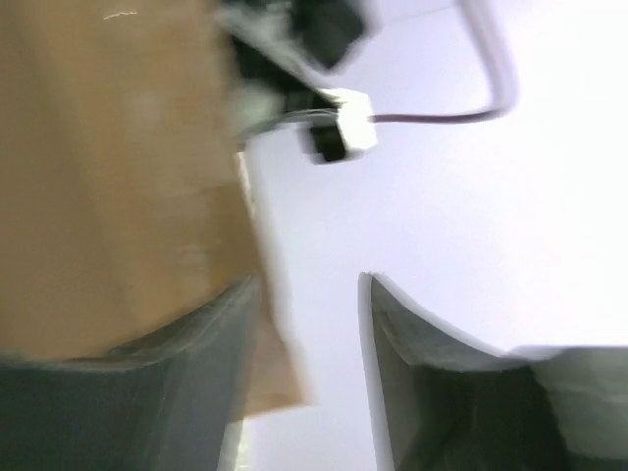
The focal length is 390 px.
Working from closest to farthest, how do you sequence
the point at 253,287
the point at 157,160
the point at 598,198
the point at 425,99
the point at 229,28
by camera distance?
the point at 253,287
the point at 157,160
the point at 229,28
the point at 598,198
the point at 425,99

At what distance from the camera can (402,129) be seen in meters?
0.699

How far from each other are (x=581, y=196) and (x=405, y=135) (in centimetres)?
29.7

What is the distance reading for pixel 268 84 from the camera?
0.730 feet

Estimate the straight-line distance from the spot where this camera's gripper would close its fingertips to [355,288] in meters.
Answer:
0.509

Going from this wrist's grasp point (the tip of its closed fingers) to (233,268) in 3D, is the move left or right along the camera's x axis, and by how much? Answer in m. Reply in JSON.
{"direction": "left", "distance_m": 0.034}

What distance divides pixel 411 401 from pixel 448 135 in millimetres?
673

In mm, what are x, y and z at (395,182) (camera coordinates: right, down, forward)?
(131, -90, 678)

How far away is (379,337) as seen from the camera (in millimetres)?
102

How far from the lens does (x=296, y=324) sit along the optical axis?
65.9 cm

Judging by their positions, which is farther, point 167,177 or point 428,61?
point 428,61

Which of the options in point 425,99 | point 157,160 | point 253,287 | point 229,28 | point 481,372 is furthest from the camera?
point 425,99

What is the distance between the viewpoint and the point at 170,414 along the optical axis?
64mm

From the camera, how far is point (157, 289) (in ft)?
0.570

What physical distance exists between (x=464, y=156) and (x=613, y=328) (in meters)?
0.338

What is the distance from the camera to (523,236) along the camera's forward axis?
60.3cm

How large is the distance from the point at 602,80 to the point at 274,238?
0.603 metres

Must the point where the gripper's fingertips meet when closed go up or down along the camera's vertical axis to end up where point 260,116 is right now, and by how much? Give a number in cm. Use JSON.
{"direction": "up", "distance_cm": 8.5}

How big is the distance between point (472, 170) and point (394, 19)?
1.142 feet

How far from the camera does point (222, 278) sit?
0.564 ft

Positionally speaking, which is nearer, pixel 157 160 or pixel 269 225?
pixel 157 160

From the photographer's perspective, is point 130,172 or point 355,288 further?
point 355,288

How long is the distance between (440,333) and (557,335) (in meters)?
0.582

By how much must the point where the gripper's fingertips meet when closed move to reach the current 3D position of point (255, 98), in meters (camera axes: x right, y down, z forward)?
(-0.032, -0.095, 0.069)

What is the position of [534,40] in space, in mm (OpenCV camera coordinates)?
(365, -330, 654)

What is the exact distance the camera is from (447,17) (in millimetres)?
732

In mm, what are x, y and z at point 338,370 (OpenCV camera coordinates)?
(27, 221, 622)
